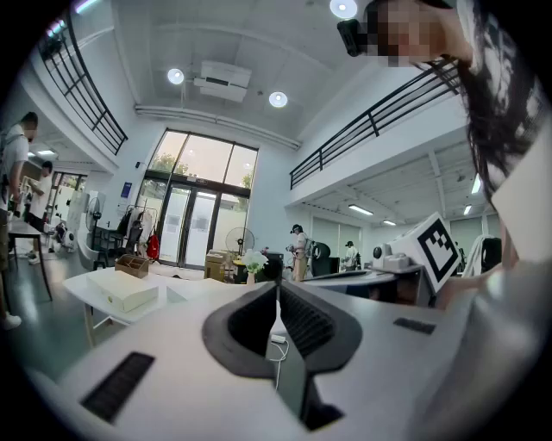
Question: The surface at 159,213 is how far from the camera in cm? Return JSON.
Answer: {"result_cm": 294}

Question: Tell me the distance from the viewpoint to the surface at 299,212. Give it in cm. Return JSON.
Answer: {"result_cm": 442}

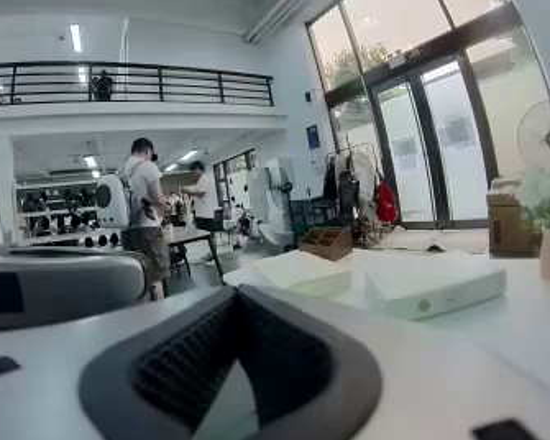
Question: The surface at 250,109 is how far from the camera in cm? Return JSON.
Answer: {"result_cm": 444}

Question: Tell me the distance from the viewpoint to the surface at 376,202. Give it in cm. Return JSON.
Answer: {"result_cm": 372}

